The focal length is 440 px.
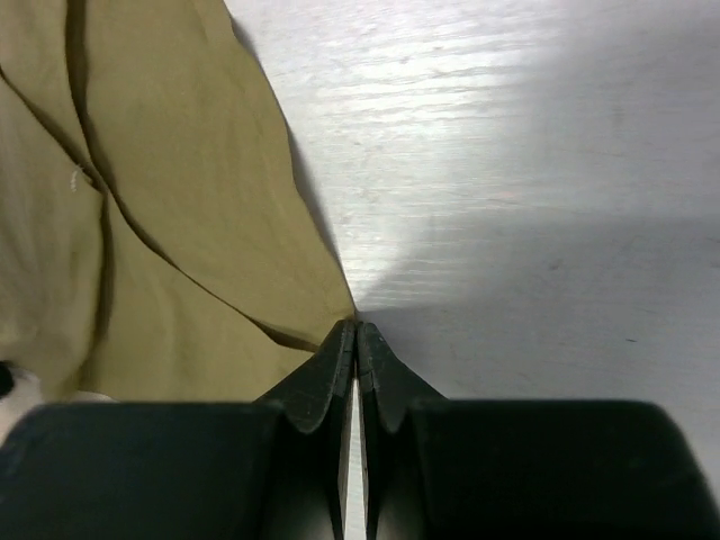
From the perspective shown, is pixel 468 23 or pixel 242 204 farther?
pixel 242 204

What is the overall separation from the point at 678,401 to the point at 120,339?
0.207m

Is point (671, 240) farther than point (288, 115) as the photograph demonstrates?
No

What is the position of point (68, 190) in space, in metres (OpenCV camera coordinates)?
(-0.119, -0.032, 0.180)

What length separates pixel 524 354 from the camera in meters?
0.131

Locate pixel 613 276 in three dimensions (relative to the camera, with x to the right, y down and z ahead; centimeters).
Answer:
(6.7, 0.2, 11.5)

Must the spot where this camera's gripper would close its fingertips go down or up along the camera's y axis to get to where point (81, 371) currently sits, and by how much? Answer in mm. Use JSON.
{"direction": "down", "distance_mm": 31}

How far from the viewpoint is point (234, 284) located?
16.3 cm

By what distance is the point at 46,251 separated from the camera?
20.0 centimetres

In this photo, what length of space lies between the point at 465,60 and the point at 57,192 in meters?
0.170

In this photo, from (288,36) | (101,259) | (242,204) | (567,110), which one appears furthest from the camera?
(101,259)

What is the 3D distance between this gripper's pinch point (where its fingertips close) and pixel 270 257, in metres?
0.036

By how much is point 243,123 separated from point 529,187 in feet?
0.295

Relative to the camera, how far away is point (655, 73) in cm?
9.8

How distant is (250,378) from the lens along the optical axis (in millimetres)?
173

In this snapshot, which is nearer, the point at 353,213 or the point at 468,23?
the point at 468,23

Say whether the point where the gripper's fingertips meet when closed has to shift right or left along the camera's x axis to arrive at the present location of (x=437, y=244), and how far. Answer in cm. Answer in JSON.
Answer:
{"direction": "right", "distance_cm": 2.6}

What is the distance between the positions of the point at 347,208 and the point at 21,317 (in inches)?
7.64

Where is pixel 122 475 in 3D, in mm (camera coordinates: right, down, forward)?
(-16, 14, 30)

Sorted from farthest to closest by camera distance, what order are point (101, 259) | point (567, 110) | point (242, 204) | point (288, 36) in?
point (101, 259) > point (242, 204) > point (288, 36) > point (567, 110)

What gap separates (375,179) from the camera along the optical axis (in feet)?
0.431

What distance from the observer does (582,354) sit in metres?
0.125

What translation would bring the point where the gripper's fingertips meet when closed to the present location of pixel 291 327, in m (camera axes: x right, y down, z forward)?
(-0.021, 0.003, 0.010)

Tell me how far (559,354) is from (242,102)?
123mm

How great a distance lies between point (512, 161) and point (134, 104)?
13.0 cm

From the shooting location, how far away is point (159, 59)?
146 mm

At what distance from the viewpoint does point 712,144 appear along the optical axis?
0.324 feet
